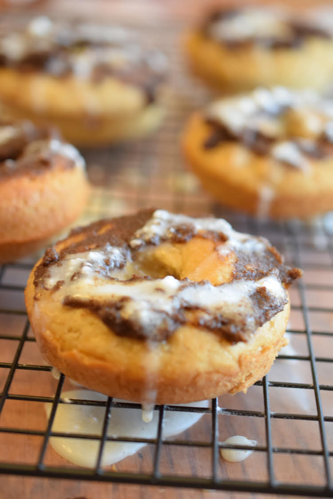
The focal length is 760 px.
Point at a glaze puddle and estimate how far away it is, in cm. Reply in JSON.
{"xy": [115, 428], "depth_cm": 23.7}
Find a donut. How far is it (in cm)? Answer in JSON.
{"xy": [160, 307], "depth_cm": 22.1}
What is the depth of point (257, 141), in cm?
32.5
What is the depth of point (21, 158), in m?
0.291
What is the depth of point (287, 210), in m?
0.326
